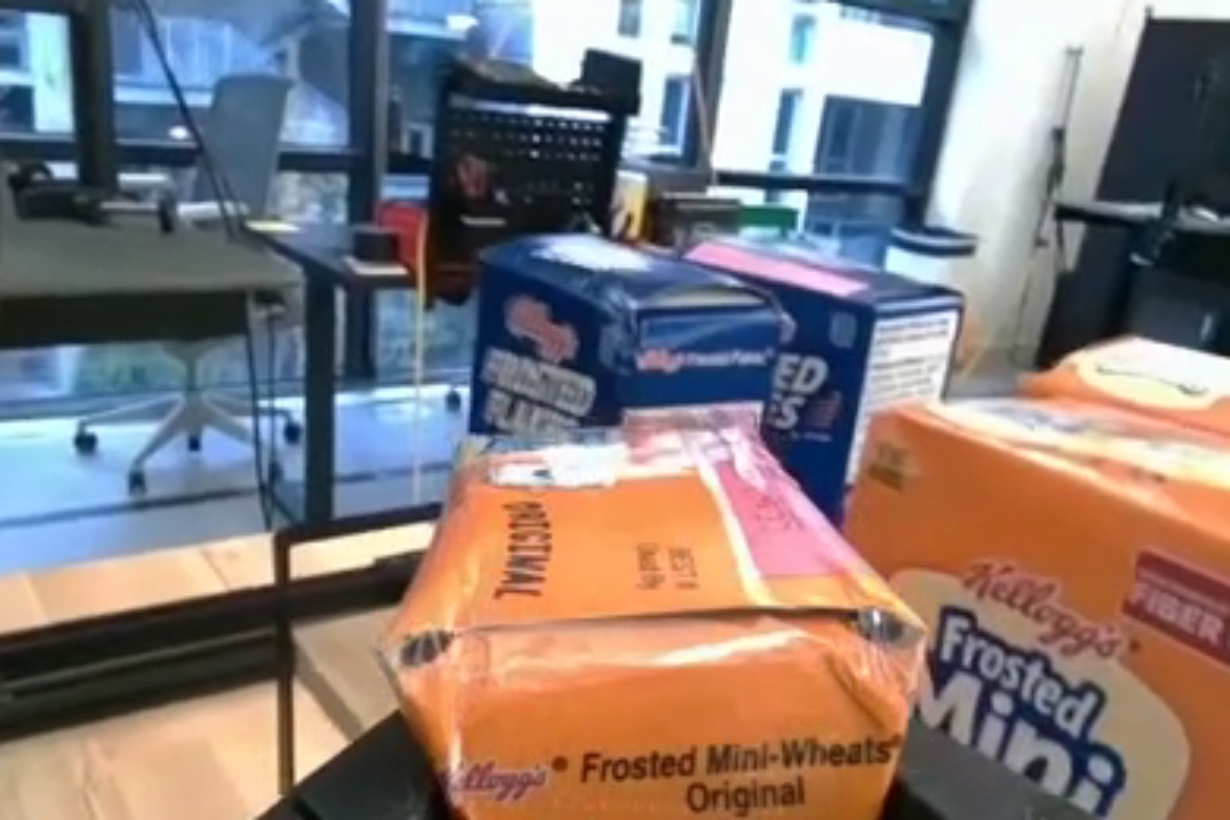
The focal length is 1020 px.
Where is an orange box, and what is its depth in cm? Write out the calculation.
Position in the image: (641, 749)
Endpoints: (427, 755), (900, 755)
Apparent size = 900 - 427 = 473 px
True size ≈ 3.5 cm
Depth = focal length × true size / apparent size = 1020 × 3.5 / 473 = 7.5 cm
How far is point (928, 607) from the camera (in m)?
0.150
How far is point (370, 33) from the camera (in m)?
3.403
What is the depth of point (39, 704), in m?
0.499
